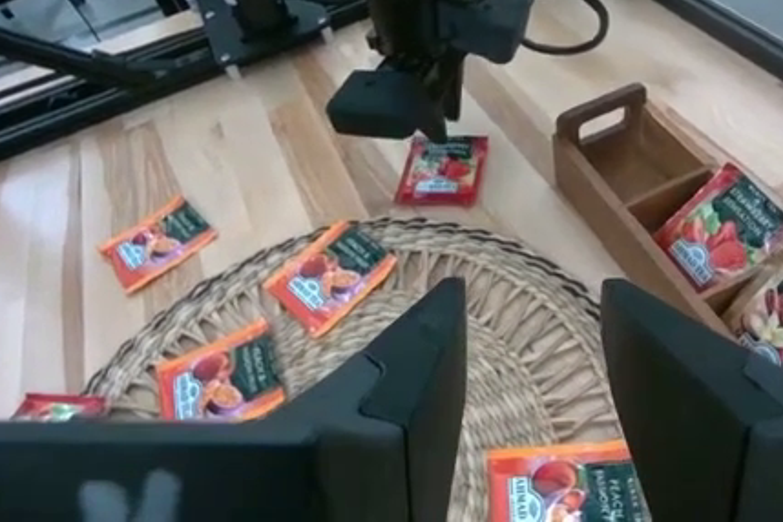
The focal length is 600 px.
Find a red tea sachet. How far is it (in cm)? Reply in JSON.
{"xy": [218, 382], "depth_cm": 36.8}
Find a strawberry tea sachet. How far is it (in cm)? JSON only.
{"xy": [568, 482], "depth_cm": 29.9}
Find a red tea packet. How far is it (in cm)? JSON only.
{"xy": [174, 232], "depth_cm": 47.2}
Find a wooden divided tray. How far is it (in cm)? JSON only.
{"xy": [632, 168], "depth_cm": 44.3}
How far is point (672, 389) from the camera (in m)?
0.077
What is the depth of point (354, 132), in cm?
38.2
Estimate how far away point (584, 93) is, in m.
0.522
